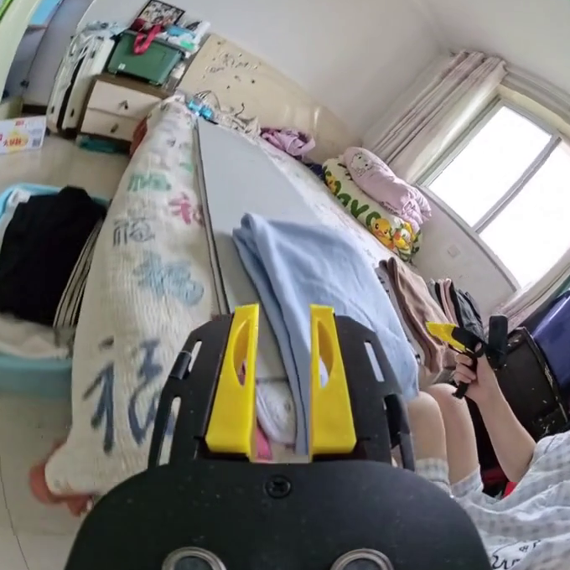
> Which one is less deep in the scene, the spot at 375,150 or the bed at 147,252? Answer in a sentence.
Checking the spot at 375,150 against the bed at 147,252, the one with less depth is the bed at 147,252.
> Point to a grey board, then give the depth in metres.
235,181, 0.630 metres
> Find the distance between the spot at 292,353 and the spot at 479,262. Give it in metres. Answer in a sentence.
The distance from the spot at 292,353 to the spot at 479,262 is 1.943 metres.
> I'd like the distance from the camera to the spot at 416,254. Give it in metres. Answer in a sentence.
Along the camera's viewing axis, the spot at 416,254 is 1.902 metres out.
